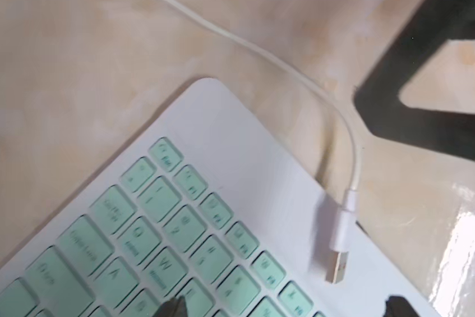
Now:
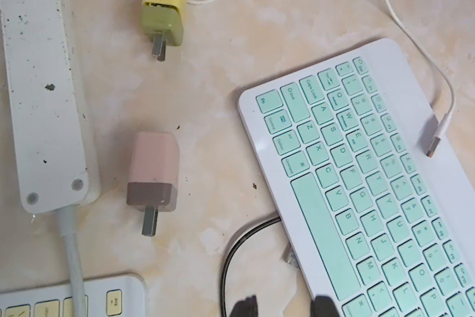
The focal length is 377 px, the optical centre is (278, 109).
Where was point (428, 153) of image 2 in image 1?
[328, 272]
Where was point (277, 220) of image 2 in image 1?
out of view
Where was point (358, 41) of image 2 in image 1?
[158, 103]
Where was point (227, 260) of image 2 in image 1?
out of view
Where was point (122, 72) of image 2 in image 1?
out of view
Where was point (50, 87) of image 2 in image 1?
out of view
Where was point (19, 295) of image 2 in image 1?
out of view
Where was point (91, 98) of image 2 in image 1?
out of view
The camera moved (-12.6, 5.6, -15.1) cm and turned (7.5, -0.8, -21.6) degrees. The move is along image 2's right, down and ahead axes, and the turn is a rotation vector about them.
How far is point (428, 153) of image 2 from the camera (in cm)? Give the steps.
Match in image 1: (328, 272)
Lens distortion: small, but non-square pixels can throw off triangulation
Estimated depth ≈ 30.2 cm
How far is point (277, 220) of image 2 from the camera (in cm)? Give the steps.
Match in image 1: out of view, so can't triangulate
Estimated depth ≈ 27.8 cm
